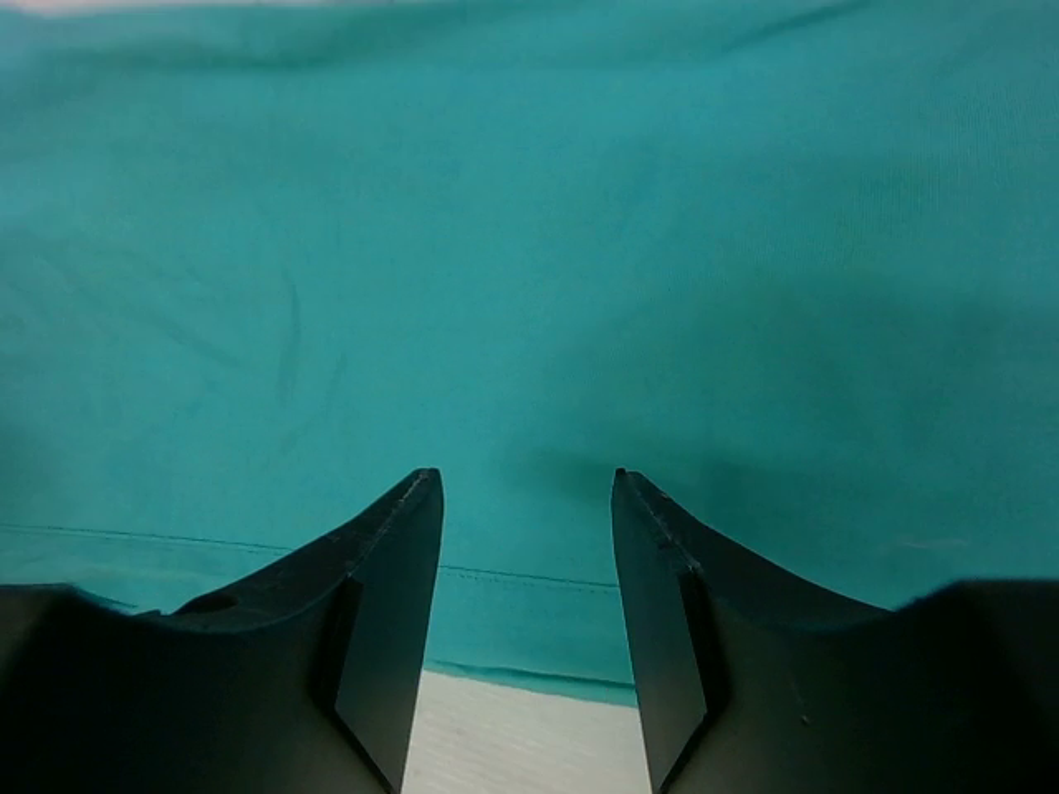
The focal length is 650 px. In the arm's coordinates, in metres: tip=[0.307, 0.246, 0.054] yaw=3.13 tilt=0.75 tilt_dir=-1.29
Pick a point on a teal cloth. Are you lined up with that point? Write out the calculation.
Teal cloth: pixel (725, 248)
Going straight down, the gripper lands at: (564, 445)
Error right in the picture ≈ 0.043 m
Error up in the picture ≈ 0.056 m
Picture right, in the arm's axes = (cos(yaw), sin(yaw)) = (cos(3.13), sin(3.13)) = (-1.000, 0.012)
Picture up, in the arm's axes = (-sin(yaw), cos(yaw)) = (-0.012, -1.000)
Move = error right × picture right + error up × picture up = 0.043 × (-1.000, 0.012) + 0.056 × (-0.012, -1.000) = (-0.044, -0.055) m
Target = tip + move = (0.307, 0.246) + (-0.044, -0.055) = (0.263, 0.191) m
Distance to move = √((-0.044)² + (-0.055)²) = 0.070 m
Lined up (within 0.02 m)? 0.070 ≥ 0.02, so no
